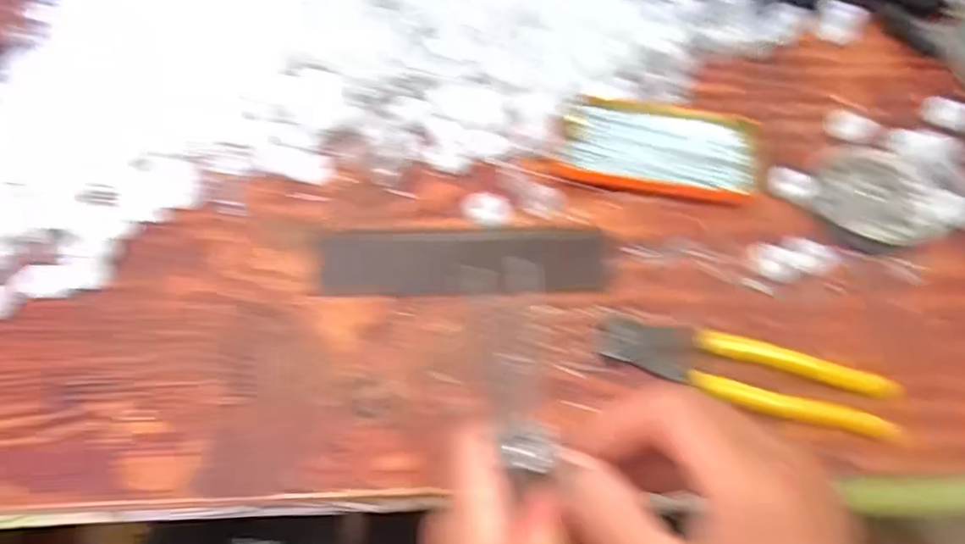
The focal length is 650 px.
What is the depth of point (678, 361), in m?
0.379
